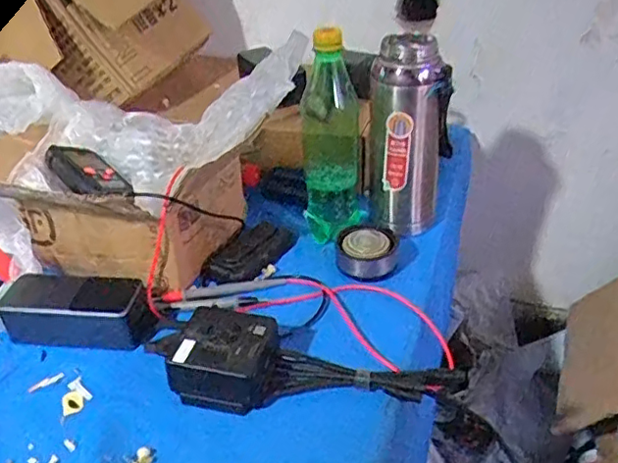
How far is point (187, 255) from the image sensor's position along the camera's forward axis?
24.58 inches

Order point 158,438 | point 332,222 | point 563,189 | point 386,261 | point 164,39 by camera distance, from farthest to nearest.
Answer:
point 563,189, point 164,39, point 332,222, point 386,261, point 158,438

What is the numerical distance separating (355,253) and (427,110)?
0.548ft

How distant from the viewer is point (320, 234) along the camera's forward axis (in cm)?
71.0

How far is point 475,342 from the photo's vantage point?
1015mm

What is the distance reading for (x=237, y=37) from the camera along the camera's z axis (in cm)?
100.6

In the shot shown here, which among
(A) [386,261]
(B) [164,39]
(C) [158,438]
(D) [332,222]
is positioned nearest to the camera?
(C) [158,438]

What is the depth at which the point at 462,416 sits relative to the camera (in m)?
1.04

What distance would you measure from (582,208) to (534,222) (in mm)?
99

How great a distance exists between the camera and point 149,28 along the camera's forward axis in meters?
0.79

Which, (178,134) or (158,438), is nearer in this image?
(158,438)

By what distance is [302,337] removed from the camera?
1.942ft

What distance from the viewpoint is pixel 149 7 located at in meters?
0.81

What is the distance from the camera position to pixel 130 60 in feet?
2.59

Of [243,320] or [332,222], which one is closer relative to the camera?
[243,320]

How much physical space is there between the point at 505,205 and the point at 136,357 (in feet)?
2.56

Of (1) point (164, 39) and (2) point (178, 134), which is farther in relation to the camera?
(1) point (164, 39)

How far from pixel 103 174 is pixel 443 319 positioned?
1.855 feet

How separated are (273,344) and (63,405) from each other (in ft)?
0.62

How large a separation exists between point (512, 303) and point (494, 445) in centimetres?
24.4

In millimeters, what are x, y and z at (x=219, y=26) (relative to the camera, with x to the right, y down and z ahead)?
(-149, -339, 1001)

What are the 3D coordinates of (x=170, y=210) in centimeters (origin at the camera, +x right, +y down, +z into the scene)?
(-13.6, -2.1, 59.4)

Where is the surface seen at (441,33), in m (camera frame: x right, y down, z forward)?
(0.208, -0.309, 0.944)
